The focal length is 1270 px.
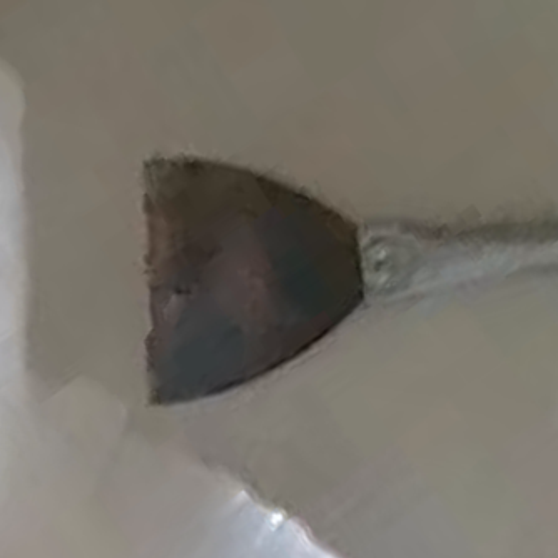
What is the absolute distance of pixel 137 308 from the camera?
614mm

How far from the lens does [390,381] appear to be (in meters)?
0.60

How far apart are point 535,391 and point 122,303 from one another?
0.20m

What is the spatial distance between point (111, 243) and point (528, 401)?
0.698 ft

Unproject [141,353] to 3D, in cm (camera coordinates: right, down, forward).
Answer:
(-6.5, 3.5, 60.7)

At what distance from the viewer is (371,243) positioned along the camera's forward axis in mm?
613

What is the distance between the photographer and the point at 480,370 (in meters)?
0.60

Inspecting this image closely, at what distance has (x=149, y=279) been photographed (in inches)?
24.57

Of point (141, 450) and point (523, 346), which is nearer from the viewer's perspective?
point (141, 450)

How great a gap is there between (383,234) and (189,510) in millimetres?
187

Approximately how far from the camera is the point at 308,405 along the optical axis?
1.981 feet

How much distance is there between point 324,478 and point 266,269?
0.10 meters

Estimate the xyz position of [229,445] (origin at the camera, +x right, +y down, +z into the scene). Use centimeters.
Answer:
(-2.3, 7.8, 60.1)

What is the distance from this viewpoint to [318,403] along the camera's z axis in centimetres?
60.4

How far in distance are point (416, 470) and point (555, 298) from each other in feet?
0.34

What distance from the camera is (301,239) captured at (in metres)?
0.62

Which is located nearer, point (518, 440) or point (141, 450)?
point (141, 450)

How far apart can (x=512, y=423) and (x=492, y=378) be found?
0.90 inches

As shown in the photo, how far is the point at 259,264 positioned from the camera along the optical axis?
0.62 metres

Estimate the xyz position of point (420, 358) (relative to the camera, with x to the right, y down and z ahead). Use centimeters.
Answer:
(6.7, 3.8, 60.2)

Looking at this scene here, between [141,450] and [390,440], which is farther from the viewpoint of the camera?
[390,440]
